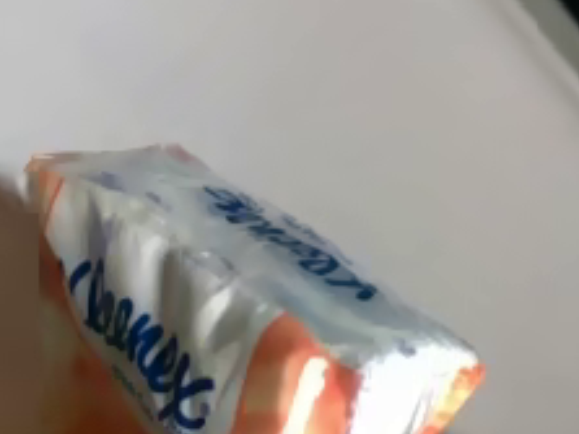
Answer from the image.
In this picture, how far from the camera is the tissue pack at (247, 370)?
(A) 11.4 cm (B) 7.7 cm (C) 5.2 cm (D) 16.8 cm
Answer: (B)
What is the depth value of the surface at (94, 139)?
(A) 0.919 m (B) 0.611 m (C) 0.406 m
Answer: (B)
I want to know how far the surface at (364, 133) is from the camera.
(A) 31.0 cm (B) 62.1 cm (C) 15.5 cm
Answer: (B)
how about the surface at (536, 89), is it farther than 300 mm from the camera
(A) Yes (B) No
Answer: (A)
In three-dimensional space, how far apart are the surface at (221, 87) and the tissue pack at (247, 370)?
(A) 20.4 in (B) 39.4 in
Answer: (A)
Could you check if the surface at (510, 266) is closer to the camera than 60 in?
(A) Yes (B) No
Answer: (A)
